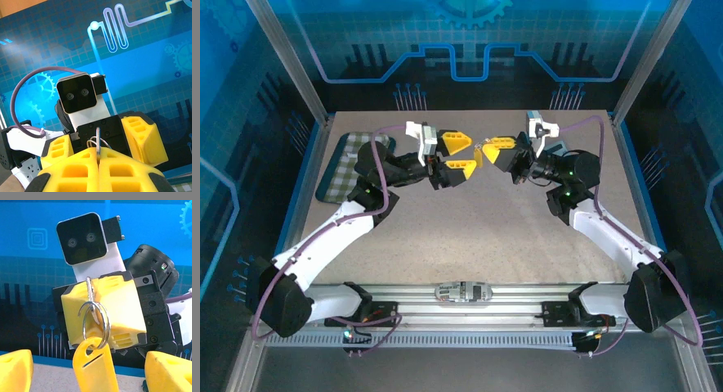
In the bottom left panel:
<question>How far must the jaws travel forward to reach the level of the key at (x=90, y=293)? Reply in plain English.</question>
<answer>The forward offset of the key at (x=90, y=293) from the gripper's fingertips along the tool axis is 3.2 centimetres.</answer>
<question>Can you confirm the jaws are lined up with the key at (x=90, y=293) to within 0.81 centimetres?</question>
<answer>no</answer>
